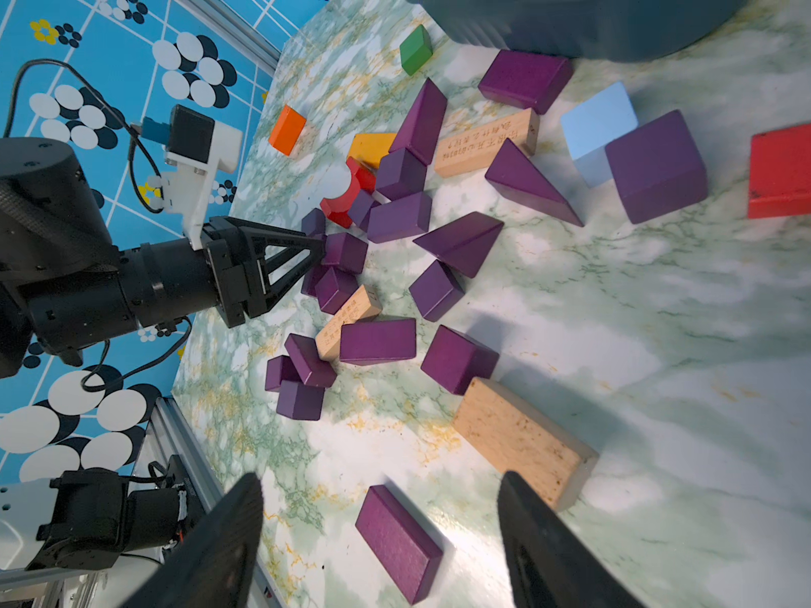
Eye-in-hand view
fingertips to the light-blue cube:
8 inches
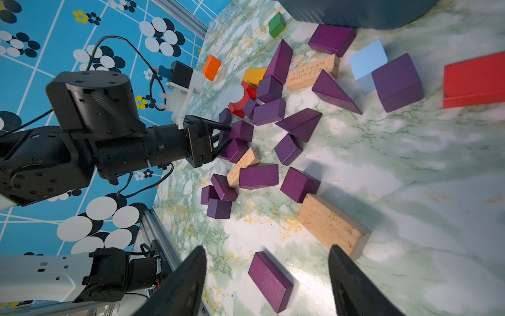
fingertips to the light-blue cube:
7 inches
